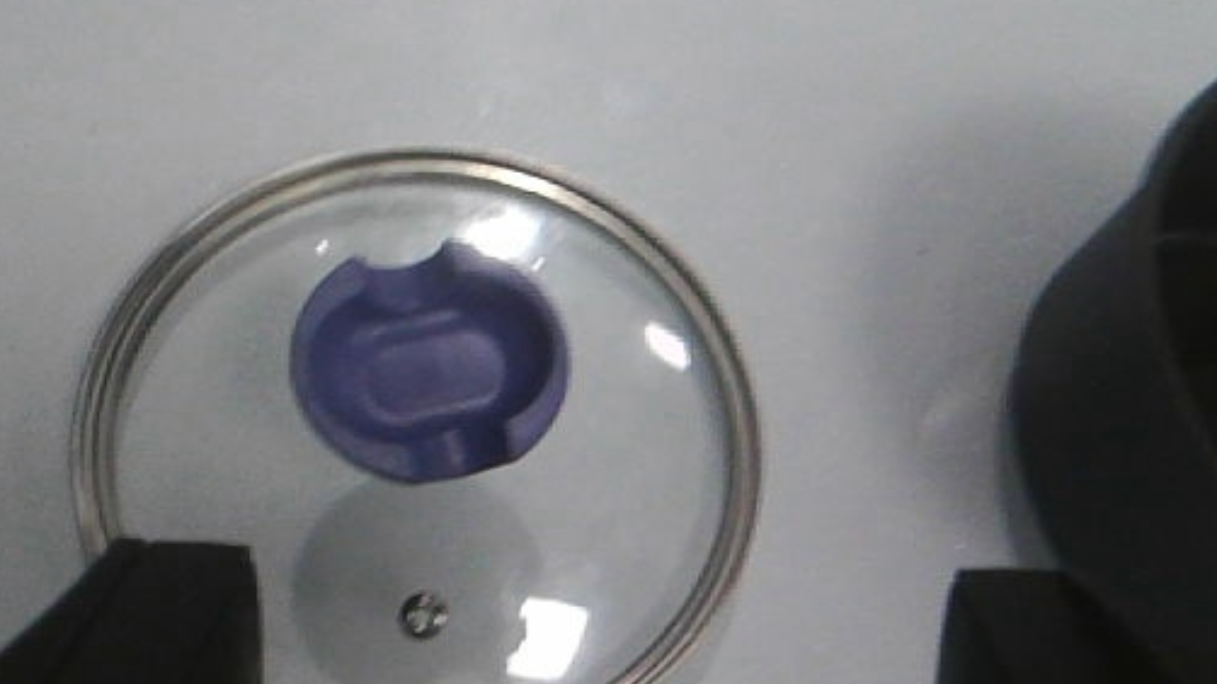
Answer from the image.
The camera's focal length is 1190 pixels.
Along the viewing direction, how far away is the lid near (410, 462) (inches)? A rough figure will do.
10
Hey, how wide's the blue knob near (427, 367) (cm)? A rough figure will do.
6
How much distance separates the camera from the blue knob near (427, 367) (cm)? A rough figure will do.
26
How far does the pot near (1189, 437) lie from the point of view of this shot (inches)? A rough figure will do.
10
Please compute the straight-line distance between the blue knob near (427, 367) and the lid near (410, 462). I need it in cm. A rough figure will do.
2
